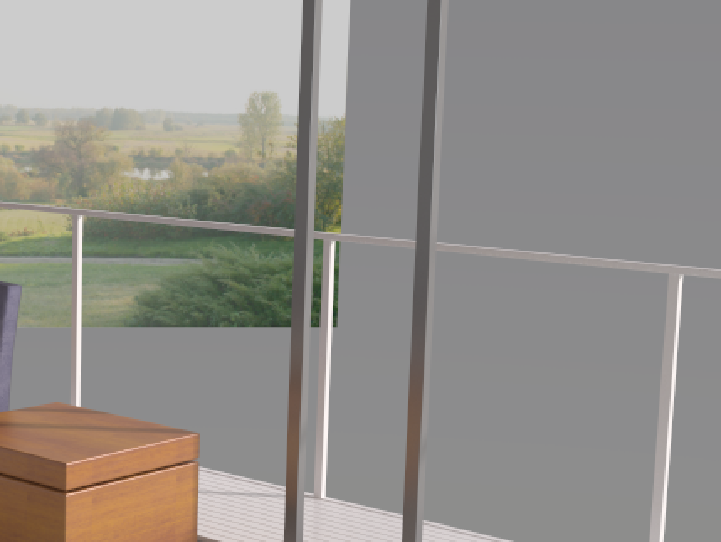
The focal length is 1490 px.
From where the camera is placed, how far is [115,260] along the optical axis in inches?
989

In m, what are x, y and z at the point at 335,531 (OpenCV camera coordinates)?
(-0.09, 0.91, 5.24)

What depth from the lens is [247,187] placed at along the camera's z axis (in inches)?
1007

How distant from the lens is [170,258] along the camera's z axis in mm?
25370

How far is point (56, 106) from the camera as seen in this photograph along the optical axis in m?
24.6

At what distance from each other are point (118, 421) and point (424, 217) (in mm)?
1131

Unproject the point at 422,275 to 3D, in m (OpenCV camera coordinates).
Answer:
(0.18, 0.01, 4.45)

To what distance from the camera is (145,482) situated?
169 inches

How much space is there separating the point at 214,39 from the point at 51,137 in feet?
10.5

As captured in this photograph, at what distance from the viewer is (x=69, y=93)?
2459cm

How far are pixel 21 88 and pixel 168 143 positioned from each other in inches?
104

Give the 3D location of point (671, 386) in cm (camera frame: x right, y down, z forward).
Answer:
(97, 36, 482)

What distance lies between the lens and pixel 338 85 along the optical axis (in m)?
25.8

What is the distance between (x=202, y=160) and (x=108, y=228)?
77.6 inches

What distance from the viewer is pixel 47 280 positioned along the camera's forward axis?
81.5 feet

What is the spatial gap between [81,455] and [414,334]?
1058 millimetres

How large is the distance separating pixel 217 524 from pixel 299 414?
2.51 ft

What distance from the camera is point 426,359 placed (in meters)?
4.47
